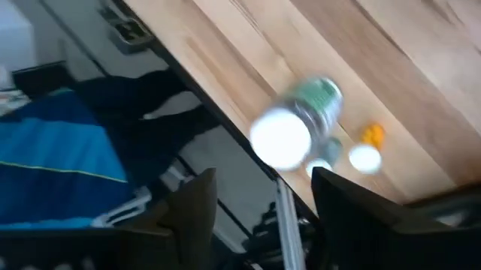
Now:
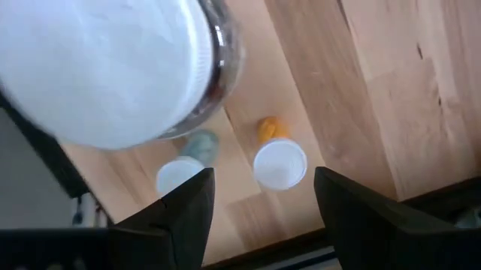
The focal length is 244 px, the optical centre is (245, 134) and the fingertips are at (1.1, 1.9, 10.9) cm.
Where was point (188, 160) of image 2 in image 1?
[319, 159]
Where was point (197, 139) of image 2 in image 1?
[327, 144]
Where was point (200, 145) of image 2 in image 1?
[329, 148]
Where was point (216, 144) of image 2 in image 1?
[339, 145]
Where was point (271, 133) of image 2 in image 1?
[370, 136]
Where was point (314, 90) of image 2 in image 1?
[395, 100]
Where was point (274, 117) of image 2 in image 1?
[372, 124]
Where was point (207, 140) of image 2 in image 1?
[333, 144]
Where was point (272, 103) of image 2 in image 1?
[368, 116]
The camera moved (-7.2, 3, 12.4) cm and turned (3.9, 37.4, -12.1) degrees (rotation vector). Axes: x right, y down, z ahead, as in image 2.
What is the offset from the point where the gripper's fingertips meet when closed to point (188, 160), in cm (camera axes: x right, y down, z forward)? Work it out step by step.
Same point in image 1: (319, 159)
Lens distortion: small
Without the rotation = (319, 159) rotated by (-3.9, -37.4, 12.1) degrees = (145, 175)
Parallax in x = 145 - 188 = -43 px
Pixels from centre = 145 - 245 = -100 px
Depth = (focal length * move right - pixels from centre * move ahead) / parallax = (244 * (-7.2) - (-100) * 12.4) / (-43) = (-1756.8 - (-1240)) / (-43) = -516.8 / (-43) = 12.0 cm
Right of the camera = (x - centre x) * depth / focal length = (188 - 245) * 12.0 / 244 = -2.8 cm
Down from the camera = (y - centre y) * depth / focal length = (160 - 134) * 12.0 / 244 = 1.3 cm
Offset = (right, down, depth) - fingertips = (-2.8, 1.3, 12.0) - (1.1, 1.9, 10.9) = (-3.9, -0.6, 1.1) cm
Would closing now pinch that exact spot? maybe
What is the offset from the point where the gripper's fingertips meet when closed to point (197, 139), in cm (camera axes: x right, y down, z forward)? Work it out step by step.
Same point in image 1: (327, 144)
Lens distortion: small
Without the rotation = (327, 144) rotated by (-3.9, -37.4, 12.1) degrees = (157, 161)
Parallax in x = 157 - 197 = -40 px
Pixels from centre = 157 - 245 = -88 px
Depth = (focal length * move right - pixels from centre * move ahead) / parallax = (244 * (-7.2) - (-88) * 12.4) / (-40) = (-1756.8 - (-1091.2)) / (-40) = -665.6 / (-40) = 16.6 cm
Right of the camera = (x - centre x) * depth / focal length = (197 - 245) * 16.6 / 244 = -3.3 cm
Down from the camera = (y - centre y) * depth / focal length = (139 - 134) * 16.6 / 244 = 0.3 cm
Offset = (right, down, depth) - fingertips = (-3.3, 0.3, 16.6) - (1.1, 1.9, 10.9) = (-4.4, -1.6, 5.7) cm
Would closing now pinch that exact spot? no
